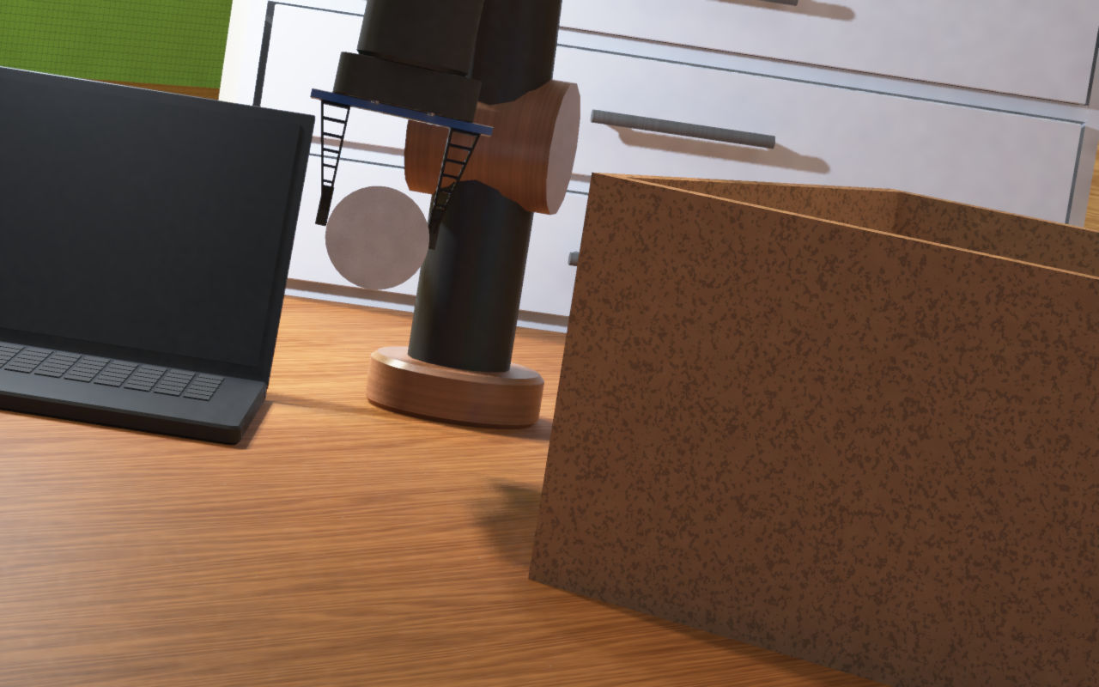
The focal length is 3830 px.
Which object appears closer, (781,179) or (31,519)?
(31,519)

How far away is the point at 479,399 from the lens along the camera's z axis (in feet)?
8.395

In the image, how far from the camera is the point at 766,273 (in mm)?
1950

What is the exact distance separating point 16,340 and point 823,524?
78.7cm

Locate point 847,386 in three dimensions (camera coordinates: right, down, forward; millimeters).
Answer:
(150, 21, 1921)

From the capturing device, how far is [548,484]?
2.034 metres

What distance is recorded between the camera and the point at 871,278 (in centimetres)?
191.2

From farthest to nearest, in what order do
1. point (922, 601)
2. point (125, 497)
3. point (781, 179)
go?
1. point (781, 179)
2. point (125, 497)
3. point (922, 601)

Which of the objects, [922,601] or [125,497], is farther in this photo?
[125,497]

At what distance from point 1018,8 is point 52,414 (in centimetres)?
115.2

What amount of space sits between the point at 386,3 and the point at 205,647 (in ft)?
2.113

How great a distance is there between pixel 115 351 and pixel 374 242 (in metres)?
0.389

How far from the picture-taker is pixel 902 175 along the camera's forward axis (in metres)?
3.195

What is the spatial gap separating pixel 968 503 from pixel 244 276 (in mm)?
806

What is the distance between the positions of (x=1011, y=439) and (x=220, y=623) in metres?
0.395

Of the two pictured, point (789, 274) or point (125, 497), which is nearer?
point (789, 274)

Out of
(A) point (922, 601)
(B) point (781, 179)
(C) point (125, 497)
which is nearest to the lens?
(A) point (922, 601)

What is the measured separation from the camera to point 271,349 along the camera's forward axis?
100.24 inches

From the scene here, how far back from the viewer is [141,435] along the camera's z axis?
2315 mm

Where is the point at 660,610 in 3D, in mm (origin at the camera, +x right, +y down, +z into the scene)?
(58, 139, 1990)

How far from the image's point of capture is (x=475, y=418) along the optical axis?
2.560 meters

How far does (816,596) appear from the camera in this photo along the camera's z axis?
193.2 cm

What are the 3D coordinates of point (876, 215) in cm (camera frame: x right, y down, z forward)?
(19.0, -7.4, 222.3)
